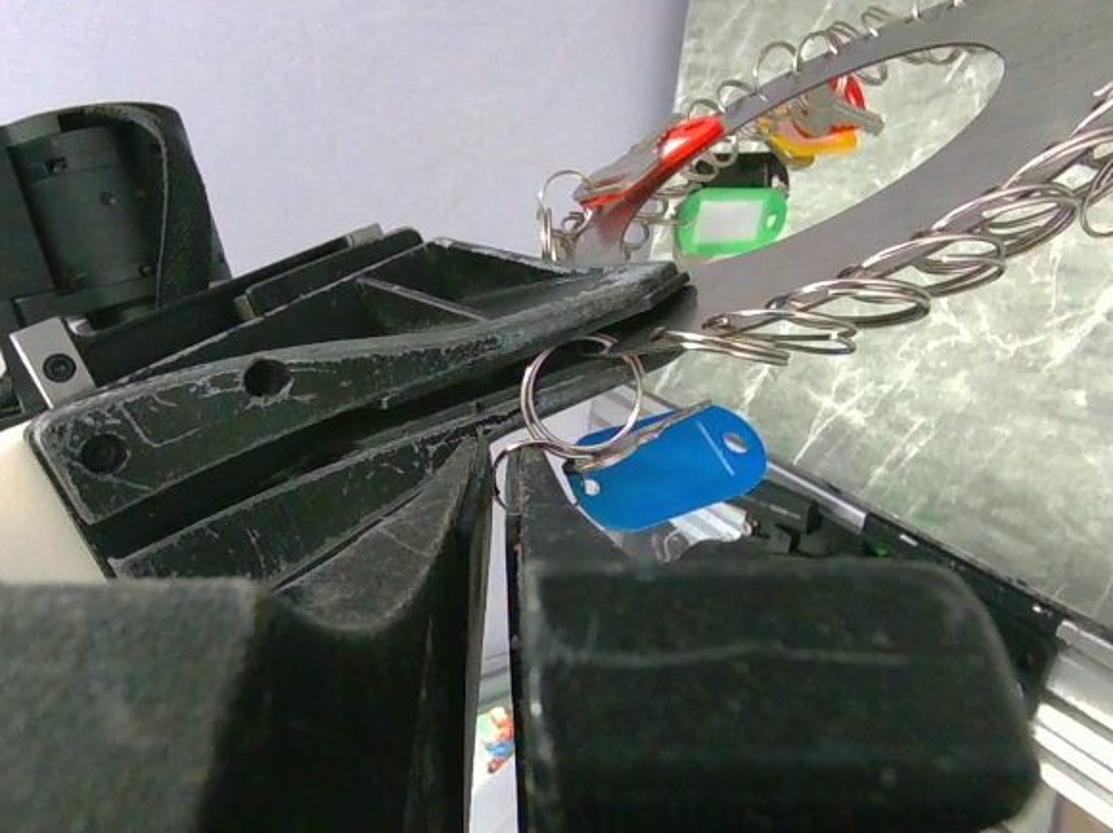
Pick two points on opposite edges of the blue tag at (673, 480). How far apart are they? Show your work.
Real size ≈ 1.5 cm
Edges: (654, 440), (689, 512)
Apparent size = √((689 - 654)² + (512 - 440)²) = 80 px
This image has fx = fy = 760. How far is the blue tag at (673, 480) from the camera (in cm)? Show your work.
Depth = focal length · real size / apparent size = 760 · 1.5 / 80 = 14.2 cm
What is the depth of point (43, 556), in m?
0.155
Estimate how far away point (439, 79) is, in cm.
52.0
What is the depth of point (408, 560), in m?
0.083
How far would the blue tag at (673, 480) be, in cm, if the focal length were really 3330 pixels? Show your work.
Depth = focal length · real size / apparent size = 3330 · 1.5 / 80 = 62.4 cm
